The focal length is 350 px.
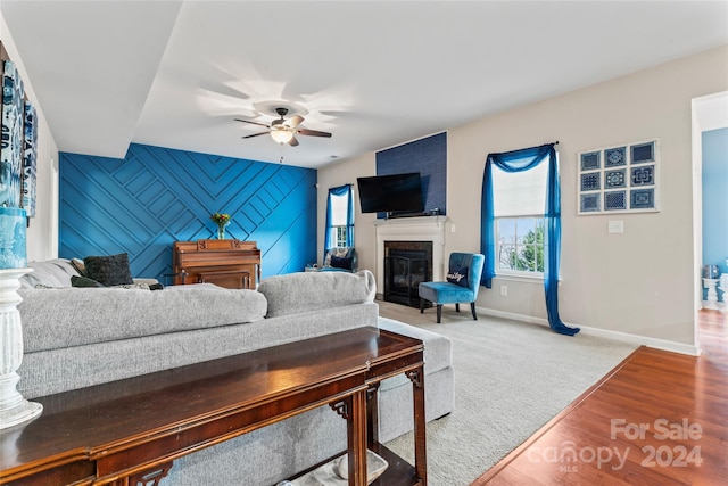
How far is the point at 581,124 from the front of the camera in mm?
3686

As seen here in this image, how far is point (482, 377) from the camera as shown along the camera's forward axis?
260cm

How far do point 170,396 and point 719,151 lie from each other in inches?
276

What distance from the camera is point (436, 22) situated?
249cm

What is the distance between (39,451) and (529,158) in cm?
449

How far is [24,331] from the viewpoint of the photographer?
3.12 ft

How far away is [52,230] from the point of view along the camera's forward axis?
4520mm

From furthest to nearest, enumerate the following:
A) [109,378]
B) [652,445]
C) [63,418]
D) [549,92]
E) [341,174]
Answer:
[341,174], [549,92], [652,445], [109,378], [63,418]

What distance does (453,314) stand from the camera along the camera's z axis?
4.50 meters

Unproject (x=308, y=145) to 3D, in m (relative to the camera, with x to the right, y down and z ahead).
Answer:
(-0.91, -1.62, 5.76)

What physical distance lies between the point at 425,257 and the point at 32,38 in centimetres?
453

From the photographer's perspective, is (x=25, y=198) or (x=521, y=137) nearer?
(x=25, y=198)

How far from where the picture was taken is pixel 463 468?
5.21 ft

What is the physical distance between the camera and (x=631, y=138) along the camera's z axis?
3.35m

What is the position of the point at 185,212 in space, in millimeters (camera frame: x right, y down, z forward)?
(-3149, -543, 6156)

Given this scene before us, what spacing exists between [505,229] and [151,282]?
4.25m

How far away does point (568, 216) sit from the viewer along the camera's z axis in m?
3.79

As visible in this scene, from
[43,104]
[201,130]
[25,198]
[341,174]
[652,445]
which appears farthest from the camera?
[341,174]

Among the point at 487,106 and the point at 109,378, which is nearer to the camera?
the point at 109,378

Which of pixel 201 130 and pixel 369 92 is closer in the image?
pixel 369 92

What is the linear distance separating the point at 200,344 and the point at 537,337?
3376 millimetres

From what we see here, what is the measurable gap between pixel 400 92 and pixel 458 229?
207 cm

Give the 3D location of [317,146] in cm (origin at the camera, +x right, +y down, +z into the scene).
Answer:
(-77, -162, 583)
